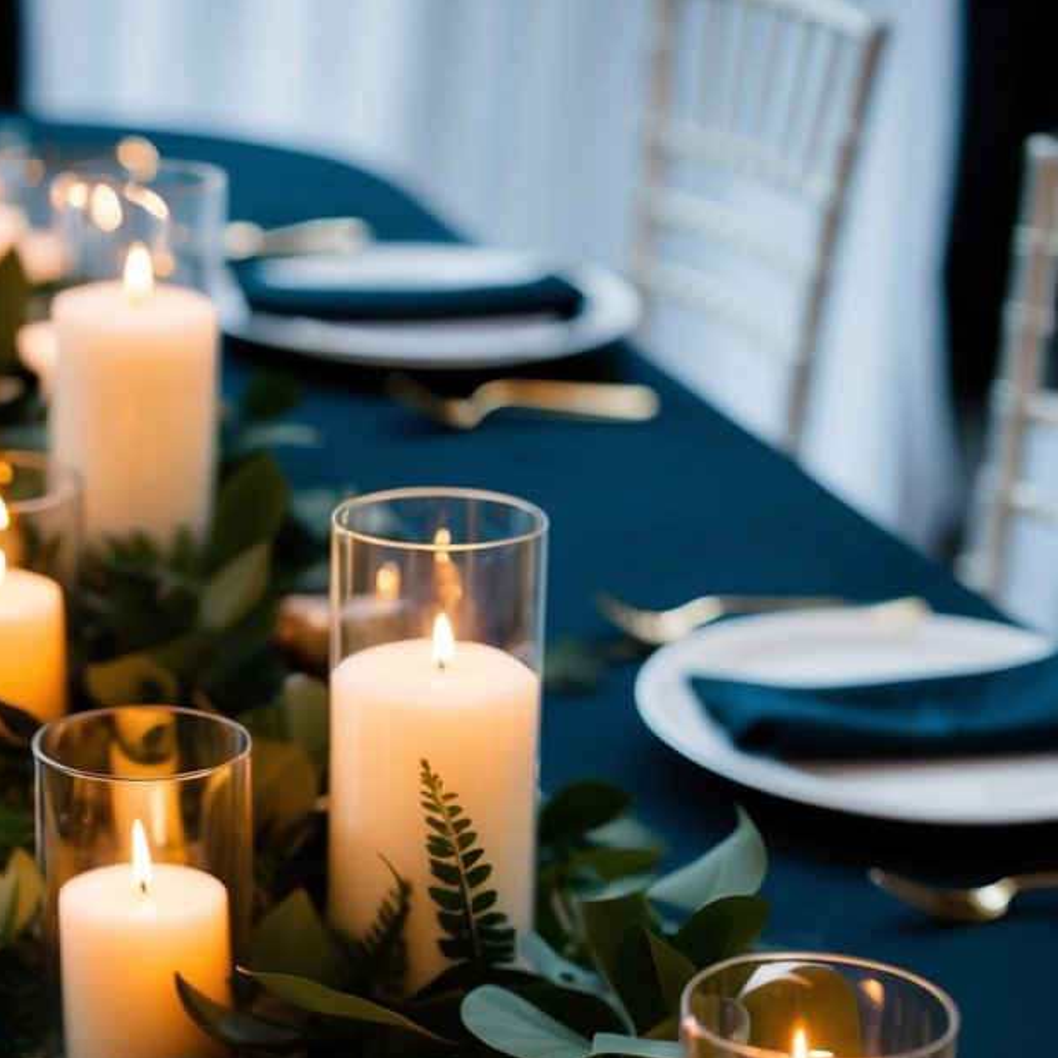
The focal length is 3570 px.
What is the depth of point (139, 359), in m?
1.78
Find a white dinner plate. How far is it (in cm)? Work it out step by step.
Pixel: (445, 332)
Endpoints: (227, 332), (638, 318)
Size in pixels = √((638 - 227)² + (332 - 318)²) = 411 px
Real size ≈ 25.7 cm
Depth = focal length × real size / size in pixels = 3570 × 25.7 / 411 = 223.2 cm
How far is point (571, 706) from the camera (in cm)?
180.3
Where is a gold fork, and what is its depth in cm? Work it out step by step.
Pixel: (735, 601)
Endpoints: (601, 614), (928, 605)
Size in pixels = √((928 - 601)² + (614 - 605)²) = 327 px
Real size ≈ 17.1 cm
Depth = focal length × real size / size in pixels = 3570 × 17.1 / 327 = 186.7 cm
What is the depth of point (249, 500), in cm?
177.4
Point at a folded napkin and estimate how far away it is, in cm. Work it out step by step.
Pixel: (409, 285)
Endpoints: (237, 282), (581, 294)
Size in pixels = √((581 - 237)² + (294 - 282)²) = 344 px
Real size ≈ 22.2 cm
Depth = focal length × real size / size in pixels = 3570 × 22.2 / 344 = 230.4 cm
